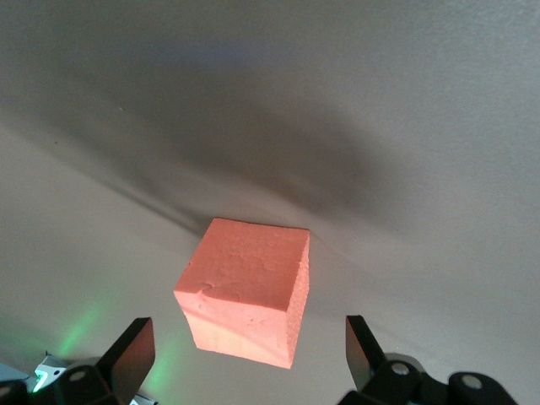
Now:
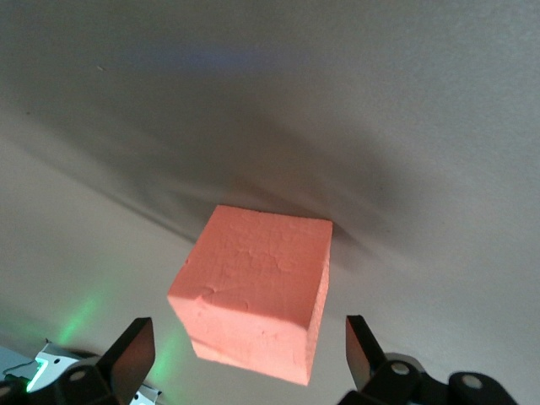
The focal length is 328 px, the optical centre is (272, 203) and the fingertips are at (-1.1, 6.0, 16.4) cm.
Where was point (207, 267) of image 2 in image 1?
[206, 268]
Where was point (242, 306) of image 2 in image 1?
[235, 298]
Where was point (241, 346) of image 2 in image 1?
[234, 334]
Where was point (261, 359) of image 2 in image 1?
[250, 345]
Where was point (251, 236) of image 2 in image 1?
[242, 243]
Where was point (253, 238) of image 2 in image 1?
[244, 244]
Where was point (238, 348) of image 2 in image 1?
[231, 337]
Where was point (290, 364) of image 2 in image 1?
[275, 349]
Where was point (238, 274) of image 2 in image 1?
[231, 273]
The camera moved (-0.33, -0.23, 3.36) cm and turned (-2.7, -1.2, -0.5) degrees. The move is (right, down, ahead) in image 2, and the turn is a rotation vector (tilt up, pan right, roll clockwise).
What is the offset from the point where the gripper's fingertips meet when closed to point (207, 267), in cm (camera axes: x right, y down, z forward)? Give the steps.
Match in image 1: (206, 268)
Lens distortion: small
Corrected for the turn = (206, 268) rotated by (2.7, 1.2, 0.5) degrees = (213, 251)
Parallax in y = 251 − 267 = -16 px
Pixels from centre = 251 − 203 = 48 px
Depth = (focal length × move down − pixels from centre × move ahead) ÷ parallax = (328 × (-0.23) − 48 × 3.36) ÷ (-16) = (-75.44 − 161.28) ÷ (-16) = -236.72 ÷ (-16) = 14.8 cm
Right of the camera = (x − centre x) × depth ÷ focal length = (207 − 272) × 14.8 ÷ 328 = -2.9 cm
Down from the camera = (y − centre y) × depth ÷ focal length = (267 − 203) × 14.8 ÷ 328 = 2.9 cm
Offset = (right, down, depth) − fingertips = (-2.9, 2.9, 14.8) − (-1.1, 6.0, 16.4) = (-1.8, -3.1, -1.6) cm
Between the fingers? no
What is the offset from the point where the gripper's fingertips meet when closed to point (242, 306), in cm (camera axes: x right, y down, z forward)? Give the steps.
Match in image 1: (235, 298)
Lens distortion: small
Corrected for the turn = (235, 298) rotated by (2.7, 1.2, 0.5) degrees = (242, 281)
Parallax in y = 281 − 306 = -25 px
Pixels from centre = 281 − 203 = 78 px
Depth = (focal length × move down − pixels from centre × move ahead) ÷ parallax = (328 × (-0.23) − 78 × 3.36) ÷ (-25) = (-75.44 − 262.08) ÷ (-25) = -337.52 ÷ (-25) = 13.5 cm
Right of the camera = (x − centre x) × depth ÷ focal length = (242 − 272) × 13.5 ÷ 328 = -1.2 cm
Down from the camera = (y − centre y) × depth ÷ focal length = (306 − 203) × 13.5 ÷ 328 = 4.2 cm
Offset = (right, down, depth) − fingertips = (-1.2, 4.2, 13.5) − (-1.1, 6.0, 16.4) = (-0.1, -1.8, -2.9) cm
Between the fingers? no
